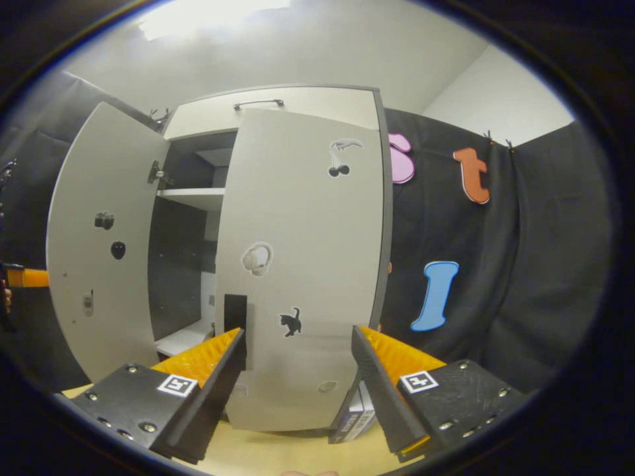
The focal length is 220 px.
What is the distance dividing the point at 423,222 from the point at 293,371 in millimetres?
609

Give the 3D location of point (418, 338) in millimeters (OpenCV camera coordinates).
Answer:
(388, 419, 647)

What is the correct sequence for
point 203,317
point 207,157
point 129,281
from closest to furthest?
point 129,281 → point 207,157 → point 203,317

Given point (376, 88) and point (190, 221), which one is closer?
point (376, 88)

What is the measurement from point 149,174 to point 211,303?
0.506 m

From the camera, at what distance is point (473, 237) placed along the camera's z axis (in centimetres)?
61.3

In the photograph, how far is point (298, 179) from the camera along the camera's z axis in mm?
313

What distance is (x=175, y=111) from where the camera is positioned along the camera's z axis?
15.04 inches

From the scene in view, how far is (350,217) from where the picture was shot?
331mm

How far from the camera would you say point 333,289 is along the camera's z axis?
1.067 ft

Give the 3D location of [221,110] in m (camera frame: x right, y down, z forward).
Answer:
(-0.212, -0.339, 0.371)

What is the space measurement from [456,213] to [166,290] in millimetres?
940

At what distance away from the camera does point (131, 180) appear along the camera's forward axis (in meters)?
0.290

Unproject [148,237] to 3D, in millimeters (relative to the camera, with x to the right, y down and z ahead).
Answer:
(-382, -5, 371)

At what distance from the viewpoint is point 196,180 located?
1.769 ft

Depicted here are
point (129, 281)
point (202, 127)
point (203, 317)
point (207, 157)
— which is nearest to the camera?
point (129, 281)

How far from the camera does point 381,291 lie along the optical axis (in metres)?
0.338

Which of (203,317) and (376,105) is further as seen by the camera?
(203,317)

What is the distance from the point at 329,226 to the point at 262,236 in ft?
0.340

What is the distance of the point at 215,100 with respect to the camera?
37.7 cm

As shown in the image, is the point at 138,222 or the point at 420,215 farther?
the point at 420,215

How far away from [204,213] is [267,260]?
1.497ft

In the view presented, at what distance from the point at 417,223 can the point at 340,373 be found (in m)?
0.546
